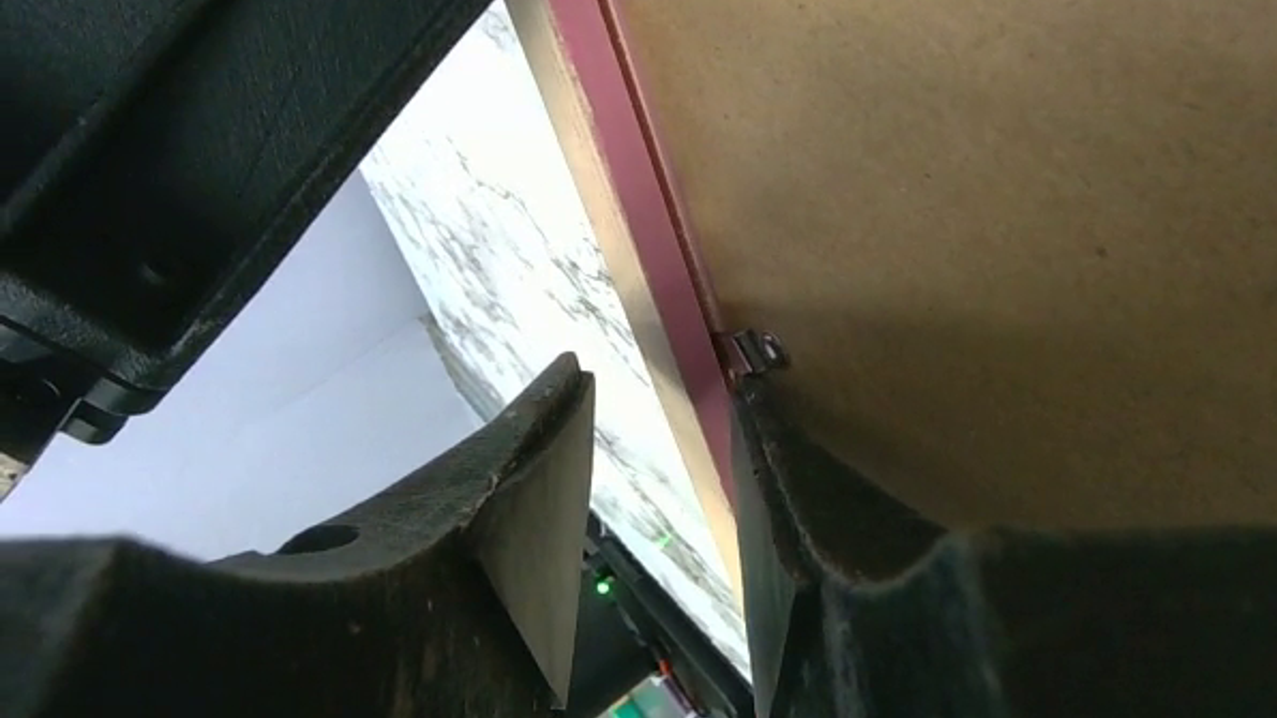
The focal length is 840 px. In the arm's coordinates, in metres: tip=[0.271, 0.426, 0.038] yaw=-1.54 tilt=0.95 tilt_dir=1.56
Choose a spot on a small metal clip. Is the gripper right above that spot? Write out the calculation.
Small metal clip: pixel (750, 348)
Spot straight below the gripper: (699, 369)
Gap right in the image ≈ 0.006 m
Gap up in the image ≈ 0.009 m
Image right, in the arm's axes = (cos(yaw), sin(yaw)) = (cos(-1.54), sin(-1.54)) = (0.031, -1.000)
Image up, in the arm's axes = (-sin(yaw), cos(yaw)) = (1.000, 0.031)
Move = gap right × image right + gap up × image up = 0.006 × (0.031, -1.000) + 0.009 × (1.000, 0.031) = (0.009, -0.006) m
New position = tip + move = (0.271, 0.426) + (0.009, -0.006) = (0.280, 0.420) m
Distance to move = √(0.009² + (-0.006)²) = 0.011 m
Lined up (within 0.02 m)? 0.011 < 0.02, so yes
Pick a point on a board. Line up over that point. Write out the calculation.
Board: pixel (1029, 84)
Spot straight below the gripper: (699, 369)
Gap right in the image ≈ 0.039 m
Gap up in the image ≈ 0.080 m
Image right, in the arm's axes = (cos(yaw), sin(yaw)) = (cos(-1.54), sin(-1.54)) = (0.031, -1.000)
Image up, in the arm's axes = (-sin(yaw), cos(yaw)) = (1.000, 0.031)
Move = gap right × image right + gap up × image up = 0.039 × (0.031, -1.000) + 0.080 × (1.000, 0.031) = (0.081, -0.037) m
New position = tip + move = (0.271, 0.426) + (0.081, -0.037) = (0.352, 0.389) m
Distance to move = √(0.081² + (-0.037)²) = 0.089 m
Already lined up (within 0.02 m)? 0.089 ≥ 0.02, so no
